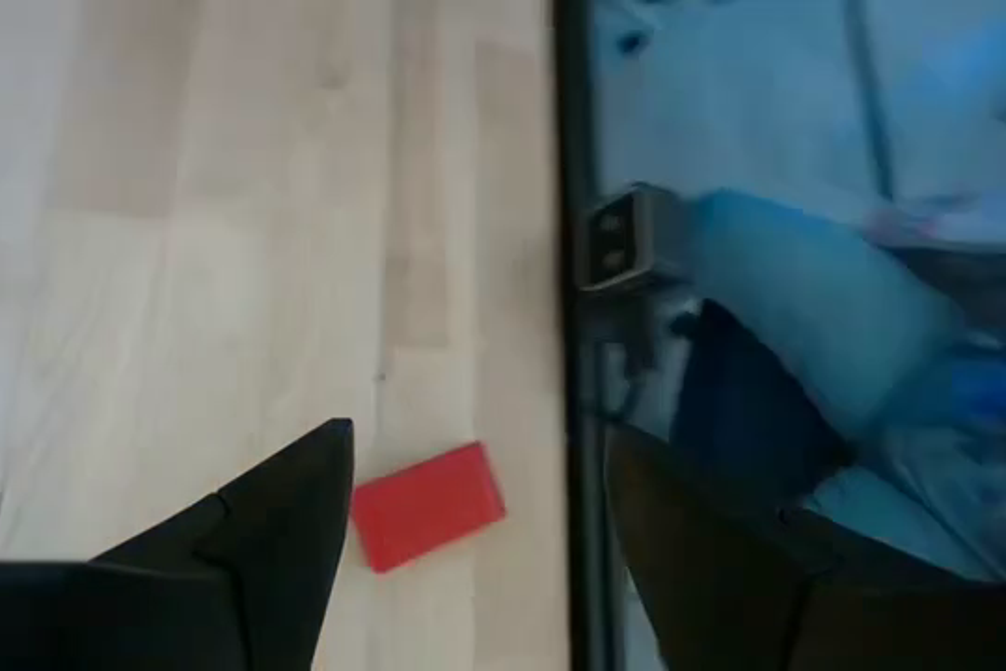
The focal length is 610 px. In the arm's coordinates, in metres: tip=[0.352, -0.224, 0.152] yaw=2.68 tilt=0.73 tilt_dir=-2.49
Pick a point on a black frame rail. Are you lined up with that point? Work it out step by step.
Black frame rail: pixel (569, 187)
Spot straight below the gripper: (309, 489)
Error right in the image ≈ 0.128 m
Error up in the image ≈ 0.158 m
Image right, in the arm's axes = (cos(yaw), sin(yaw)) = (cos(2.68), sin(2.68)) = (-0.895, 0.445)
Image up, in the arm's axes = (-sin(yaw), cos(yaw)) = (-0.445, -0.895)
Move = error right * image right + error up * image up = 0.128 * (-0.895, 0.445) + 0.158 * (-0.445, -0.895) = (-0.185, -0.084) m
New position = tip + move = (0.352, -0.224) + (-0.185, -0.084) = (0.167, -0.308) m
Length of the move = sqrt((-0.185)^2 + (-0.084)^2) = 0.203 m
Lined up (within 0.02 m)? 0.203 >= 0.02, so no
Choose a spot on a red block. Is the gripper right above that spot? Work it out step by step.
Red block: pixel (429, 504)
Spot straight below the gripper: (309, 489)
Error right in the image ≈ 0.046 m
Error up in the image ≈ -0.006 m
Image right, in the arm's axes = (cos(yaw), sin(yaw)) = (cos(2.68), sin(2.68)) = (-0.895, 0.445)
Image up, in the arm's axes = (-sin(yaw), cos(yaw)) = (-0.445, -0.895)
Move = error right * image right + error up * image up = 0.046 * (-0.895, 0.445) + (-0.006) * (-0.445, -0.895) = (-0.038, 0.026) m
New position = tip + move = (0.352, -0.224) + (-0.038, 0.026) = (0.314, -0.198) m
Length of the move = sqrt((-0.038)^2 + 0.026^2) = 0.046 m
Lined up (within 0.02 m)? 0.046 >= 0.02, so no
